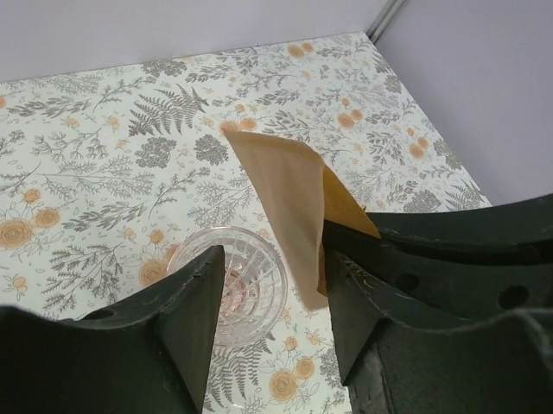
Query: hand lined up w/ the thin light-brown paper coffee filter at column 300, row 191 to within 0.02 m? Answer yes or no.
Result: No.
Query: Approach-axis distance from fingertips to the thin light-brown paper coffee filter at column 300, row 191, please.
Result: Approx. 1.0 cm.
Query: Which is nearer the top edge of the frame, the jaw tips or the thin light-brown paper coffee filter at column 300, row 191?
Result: The thin light-brown paper coffee filter at column 300, row 191.
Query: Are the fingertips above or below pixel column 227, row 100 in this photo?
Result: Below.
